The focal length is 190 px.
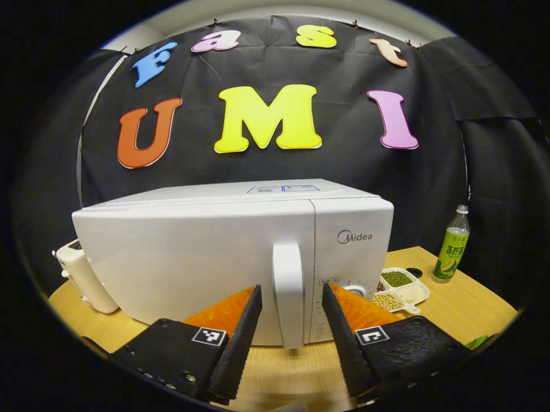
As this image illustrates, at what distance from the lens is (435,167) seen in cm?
48.0

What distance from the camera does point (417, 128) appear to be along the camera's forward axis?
47.3cm

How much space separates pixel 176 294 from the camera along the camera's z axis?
0.148 meters

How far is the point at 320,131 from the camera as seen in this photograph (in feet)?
1.800

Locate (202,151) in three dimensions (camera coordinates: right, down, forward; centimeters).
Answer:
(-24.1, -20.0, 54.5)

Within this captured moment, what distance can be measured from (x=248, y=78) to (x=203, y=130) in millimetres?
275

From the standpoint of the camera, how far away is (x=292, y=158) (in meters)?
0.562

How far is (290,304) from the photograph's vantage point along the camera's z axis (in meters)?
0.118

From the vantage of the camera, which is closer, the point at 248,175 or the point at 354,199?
the point at 354,199

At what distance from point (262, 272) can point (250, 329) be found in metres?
0.059

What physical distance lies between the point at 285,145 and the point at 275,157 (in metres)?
0.055

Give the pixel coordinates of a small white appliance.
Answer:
(84, 280)

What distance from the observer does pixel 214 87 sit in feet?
1.660

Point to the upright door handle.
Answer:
(288,269)

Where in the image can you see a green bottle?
[451,252]

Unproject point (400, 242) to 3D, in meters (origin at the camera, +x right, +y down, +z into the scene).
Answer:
(0.460, 0.156, 0.546)

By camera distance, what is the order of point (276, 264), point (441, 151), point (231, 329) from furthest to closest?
1. point (441, 151)
2. point (276, 264)
3. point (231, 329)

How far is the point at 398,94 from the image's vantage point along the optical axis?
459mm

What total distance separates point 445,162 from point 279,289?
0.797 meters

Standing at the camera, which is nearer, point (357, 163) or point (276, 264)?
point (276, 264)

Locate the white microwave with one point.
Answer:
(193, 257)
